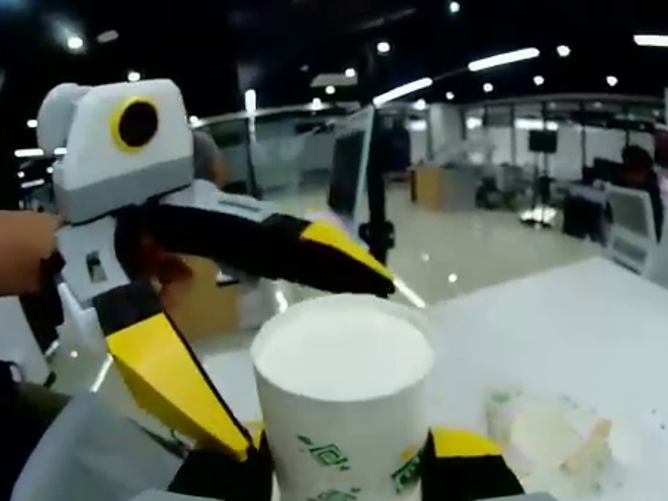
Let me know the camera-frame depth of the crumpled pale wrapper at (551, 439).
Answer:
19.7 cm.
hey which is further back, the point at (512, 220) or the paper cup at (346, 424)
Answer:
The point at (512, 220).
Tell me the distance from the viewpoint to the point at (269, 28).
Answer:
57.4 cm.
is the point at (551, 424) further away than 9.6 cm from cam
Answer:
Yes.
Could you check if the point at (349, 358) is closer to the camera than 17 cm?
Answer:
Yes.
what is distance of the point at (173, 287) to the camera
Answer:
17.4 cm.
